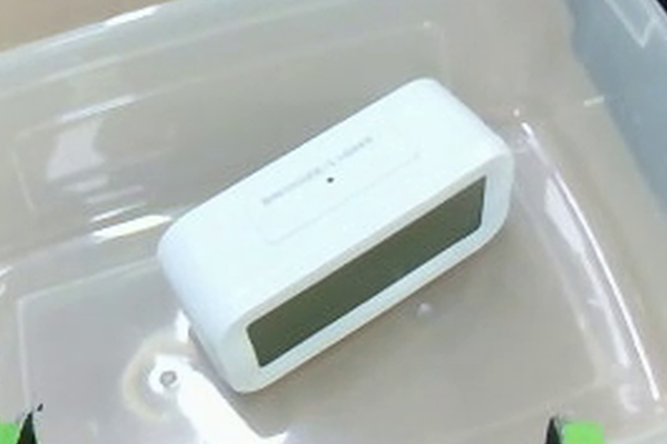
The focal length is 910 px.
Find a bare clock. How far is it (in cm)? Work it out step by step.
Position in the image: (339, 229)
Edge pixels: (191, 321), (500, 136)
Apparent size = √((500 − 191)² + (321 − 136)²) = 360 px
Physical size ≈ 13.3 cm
Depth = focal length × physical size / apparent size = 910 × 13.3 / 360 = 33.6 cm
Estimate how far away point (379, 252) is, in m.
0.329
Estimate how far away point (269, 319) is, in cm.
31.8
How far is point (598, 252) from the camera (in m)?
0.374
